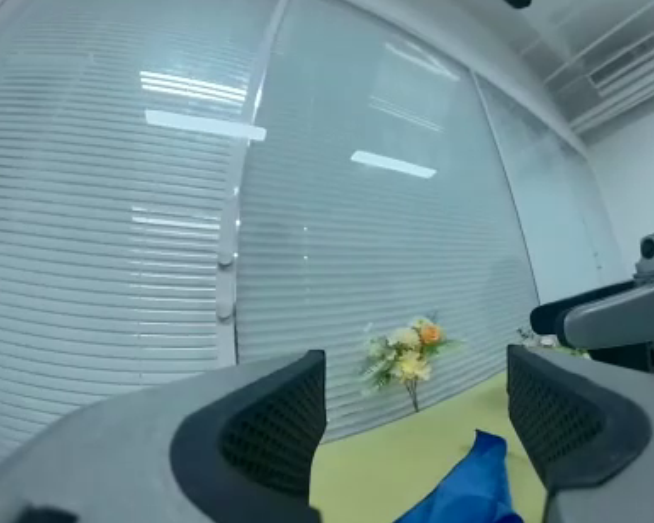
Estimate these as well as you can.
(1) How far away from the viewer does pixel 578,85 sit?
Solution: It's roughly 60.2 in from the lens.
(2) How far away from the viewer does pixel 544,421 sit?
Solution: It's roughly 2.1 in from the lens.
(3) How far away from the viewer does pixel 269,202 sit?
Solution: It's roughly 23.0 in from the lens.
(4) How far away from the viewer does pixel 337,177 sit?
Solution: It's roughly 25.6 in from the lens.
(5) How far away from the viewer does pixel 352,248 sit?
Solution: It's roughly 24.6 in from the lens.
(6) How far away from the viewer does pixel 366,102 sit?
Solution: It's roughly 29.3 in from the lens.
